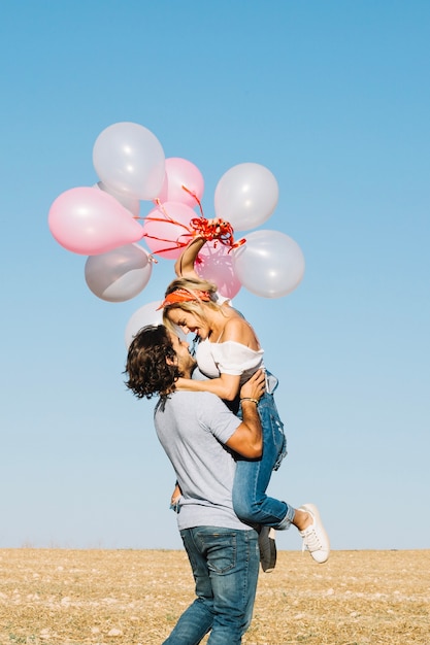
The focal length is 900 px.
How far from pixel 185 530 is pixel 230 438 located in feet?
2.03

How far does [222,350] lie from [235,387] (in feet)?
0.80

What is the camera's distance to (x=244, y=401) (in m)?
5.02

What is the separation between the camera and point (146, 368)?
4.74m

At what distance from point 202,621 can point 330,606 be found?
6.25m

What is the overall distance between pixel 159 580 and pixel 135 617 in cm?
378

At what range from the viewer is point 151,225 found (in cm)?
718

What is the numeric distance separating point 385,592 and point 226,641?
321 inches

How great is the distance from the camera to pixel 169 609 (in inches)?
408

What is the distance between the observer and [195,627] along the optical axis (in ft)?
16.2

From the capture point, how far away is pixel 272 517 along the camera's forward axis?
5.01 metres

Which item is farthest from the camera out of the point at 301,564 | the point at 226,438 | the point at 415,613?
the point at 301,564

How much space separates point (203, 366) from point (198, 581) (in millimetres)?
1222

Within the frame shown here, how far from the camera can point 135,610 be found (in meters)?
10.3

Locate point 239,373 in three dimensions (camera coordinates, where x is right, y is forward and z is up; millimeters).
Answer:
(139, 5074, -287)

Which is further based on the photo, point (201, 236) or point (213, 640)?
point (201, 236)

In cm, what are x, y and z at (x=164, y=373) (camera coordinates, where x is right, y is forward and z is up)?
(-26, 473, -27)

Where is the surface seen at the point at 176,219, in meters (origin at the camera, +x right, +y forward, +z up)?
(-0.30, 7.16, 0.81)

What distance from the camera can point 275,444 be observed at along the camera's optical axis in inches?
200

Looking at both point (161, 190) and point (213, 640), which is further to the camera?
point (161, 190)

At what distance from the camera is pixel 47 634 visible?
895cm

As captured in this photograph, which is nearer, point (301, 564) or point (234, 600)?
point (234, 600)

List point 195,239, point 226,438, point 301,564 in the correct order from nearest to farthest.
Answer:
point 226,438
point 195,239
point 301,564
